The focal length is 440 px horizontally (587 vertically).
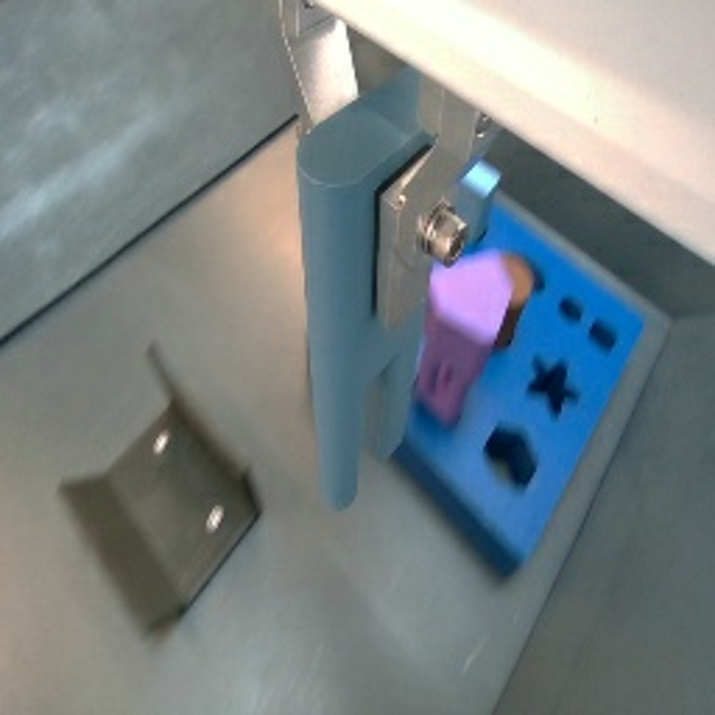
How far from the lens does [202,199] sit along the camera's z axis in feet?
1.746

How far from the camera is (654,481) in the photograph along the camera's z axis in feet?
1.176

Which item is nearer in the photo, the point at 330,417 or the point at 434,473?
the point at 330,417

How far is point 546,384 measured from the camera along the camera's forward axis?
1.265 feet

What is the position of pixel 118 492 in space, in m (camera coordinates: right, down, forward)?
(-0.198, 0.087, 0.371)

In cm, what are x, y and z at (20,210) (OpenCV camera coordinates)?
(-33.4, -11.2, 43.9)

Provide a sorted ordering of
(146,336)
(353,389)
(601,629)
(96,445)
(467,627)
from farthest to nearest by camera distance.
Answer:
(146,336) → (96,445) → (467,627) → (601,629) → (353,389)

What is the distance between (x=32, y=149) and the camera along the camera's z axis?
442 mm

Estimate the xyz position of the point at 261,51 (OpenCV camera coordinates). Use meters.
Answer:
(-0.116, -0.303, 0.571)

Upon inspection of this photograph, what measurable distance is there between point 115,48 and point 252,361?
0.309m

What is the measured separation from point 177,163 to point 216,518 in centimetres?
33.0

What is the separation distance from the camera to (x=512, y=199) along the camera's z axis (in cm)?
54.3

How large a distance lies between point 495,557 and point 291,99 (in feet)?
1.650

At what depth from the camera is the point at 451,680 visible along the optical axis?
32.7cm

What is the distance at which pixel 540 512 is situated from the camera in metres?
0.331

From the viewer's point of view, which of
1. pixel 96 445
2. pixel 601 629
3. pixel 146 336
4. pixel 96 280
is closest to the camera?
pixel 601 629

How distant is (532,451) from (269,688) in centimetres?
24.6

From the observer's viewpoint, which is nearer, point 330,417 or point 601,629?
point 330,417

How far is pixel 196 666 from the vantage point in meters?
0.326

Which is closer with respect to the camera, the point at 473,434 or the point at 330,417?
the point at 330,417

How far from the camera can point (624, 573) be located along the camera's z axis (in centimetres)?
32.3

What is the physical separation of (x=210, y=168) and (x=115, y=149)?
0.106 m

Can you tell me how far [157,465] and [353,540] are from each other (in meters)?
0.179
